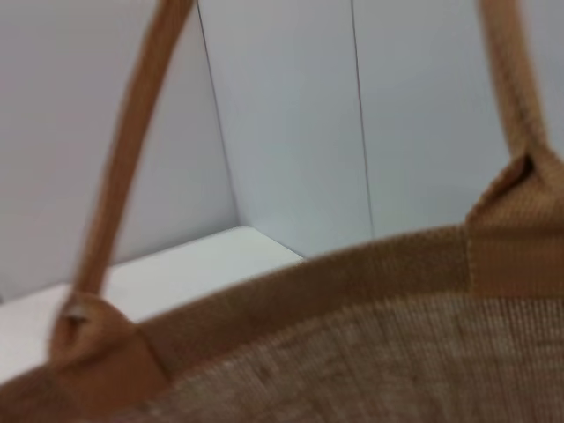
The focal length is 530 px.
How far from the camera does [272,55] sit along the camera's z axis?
66.8 cm

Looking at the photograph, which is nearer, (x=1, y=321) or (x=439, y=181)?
(x=439, y=181)

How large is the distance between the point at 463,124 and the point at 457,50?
0.06m

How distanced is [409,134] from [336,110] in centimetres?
11.7

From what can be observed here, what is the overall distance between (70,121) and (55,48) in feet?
0.32

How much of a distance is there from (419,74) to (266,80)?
0.30 meters

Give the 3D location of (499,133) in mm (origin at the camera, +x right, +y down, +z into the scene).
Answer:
(155, -58, 394)

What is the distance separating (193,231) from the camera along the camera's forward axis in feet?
2.98

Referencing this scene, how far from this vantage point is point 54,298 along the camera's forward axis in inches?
29.36

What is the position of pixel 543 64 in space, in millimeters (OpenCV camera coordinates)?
(165, -95, 347)

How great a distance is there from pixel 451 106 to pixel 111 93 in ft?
1.73

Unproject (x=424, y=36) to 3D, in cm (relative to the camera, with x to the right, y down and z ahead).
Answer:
(11.0, -14.2, 43.3)

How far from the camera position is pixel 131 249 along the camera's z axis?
0.86 m

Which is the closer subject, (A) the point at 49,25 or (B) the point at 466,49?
(B) the point at 466,49

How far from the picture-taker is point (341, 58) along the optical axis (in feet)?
1.78

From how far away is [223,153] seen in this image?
2.986 feet

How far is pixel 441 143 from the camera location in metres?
0.45

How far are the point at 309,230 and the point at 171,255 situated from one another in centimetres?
24.2

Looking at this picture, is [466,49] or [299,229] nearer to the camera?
[466,49]

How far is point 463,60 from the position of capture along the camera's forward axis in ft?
1.33

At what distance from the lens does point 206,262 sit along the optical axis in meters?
0.77
